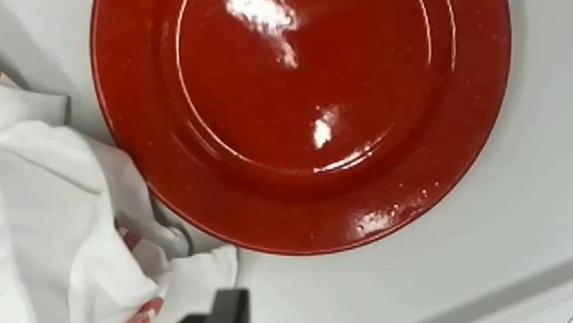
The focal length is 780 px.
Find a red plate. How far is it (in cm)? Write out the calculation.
Location: (304, 10)
Endpoints: (92, 49), (509, 49)
Size in the image = 509 - 92 = 417 px
Physical size ~ 25.5 cm
Depth = focal length * physical size / size in the image = 780 * 25.5 / 417 = 47.7 cm
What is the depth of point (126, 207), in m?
0.49
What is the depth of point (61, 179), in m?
0.46
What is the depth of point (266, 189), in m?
0.51
